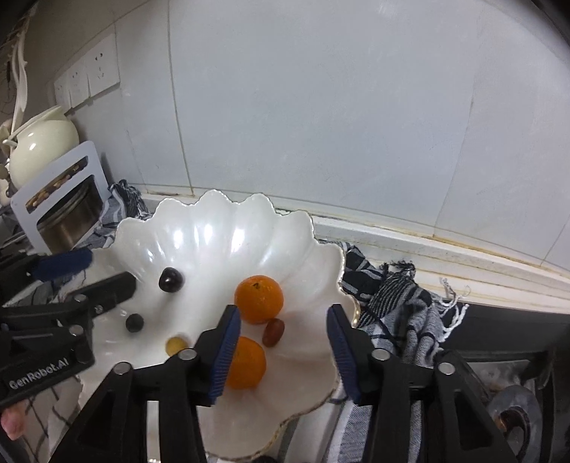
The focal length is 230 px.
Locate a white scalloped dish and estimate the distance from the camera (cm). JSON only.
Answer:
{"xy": [220, 228], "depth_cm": 28.1}

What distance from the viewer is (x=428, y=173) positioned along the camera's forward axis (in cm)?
21.5

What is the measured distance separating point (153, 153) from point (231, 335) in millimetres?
317

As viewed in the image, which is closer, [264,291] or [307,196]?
[264,291]

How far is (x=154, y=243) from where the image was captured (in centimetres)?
25.6

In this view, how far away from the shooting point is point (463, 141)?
0.177 metres

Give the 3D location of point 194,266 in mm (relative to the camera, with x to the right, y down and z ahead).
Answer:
(-109, 41, 264)

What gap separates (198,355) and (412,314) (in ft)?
0.646

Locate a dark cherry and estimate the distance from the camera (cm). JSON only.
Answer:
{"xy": [171, 279], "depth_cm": 23.0}

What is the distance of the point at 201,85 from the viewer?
0.220m

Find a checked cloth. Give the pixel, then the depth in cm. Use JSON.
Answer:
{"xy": [405, 305], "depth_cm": 19.7}

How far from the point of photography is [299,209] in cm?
29.7

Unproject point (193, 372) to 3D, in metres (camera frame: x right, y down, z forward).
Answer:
(-0.031, 0.046, 0.063)

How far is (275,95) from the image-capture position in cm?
21.3

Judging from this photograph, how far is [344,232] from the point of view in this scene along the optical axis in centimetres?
28.1

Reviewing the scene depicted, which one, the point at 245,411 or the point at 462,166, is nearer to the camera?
the point at 245,411

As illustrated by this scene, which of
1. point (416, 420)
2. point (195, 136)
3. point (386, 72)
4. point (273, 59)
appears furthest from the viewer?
point (195, 136)

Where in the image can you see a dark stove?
(515, 395)

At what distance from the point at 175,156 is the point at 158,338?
0.782ft

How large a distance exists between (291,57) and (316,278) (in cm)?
22.1

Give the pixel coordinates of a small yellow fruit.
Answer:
[175, 344]

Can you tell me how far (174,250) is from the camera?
0.871 ft

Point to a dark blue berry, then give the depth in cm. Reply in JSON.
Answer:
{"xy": [133, 322], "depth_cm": 19.4}
